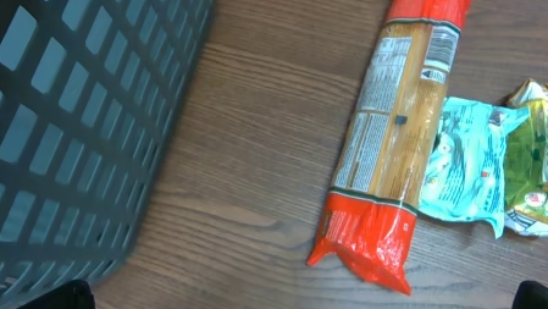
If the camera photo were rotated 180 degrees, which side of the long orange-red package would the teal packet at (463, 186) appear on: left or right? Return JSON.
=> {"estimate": "left"}
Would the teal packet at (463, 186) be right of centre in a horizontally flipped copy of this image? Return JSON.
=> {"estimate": "no"}
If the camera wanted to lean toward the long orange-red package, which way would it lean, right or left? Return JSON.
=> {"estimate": "right"}
